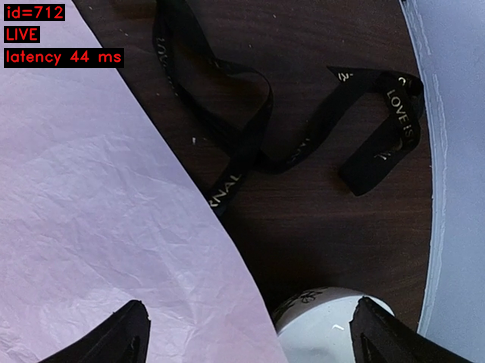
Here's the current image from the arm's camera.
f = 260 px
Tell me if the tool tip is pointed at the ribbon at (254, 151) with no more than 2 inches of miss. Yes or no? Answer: yes
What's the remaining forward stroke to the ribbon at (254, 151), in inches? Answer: 4.6
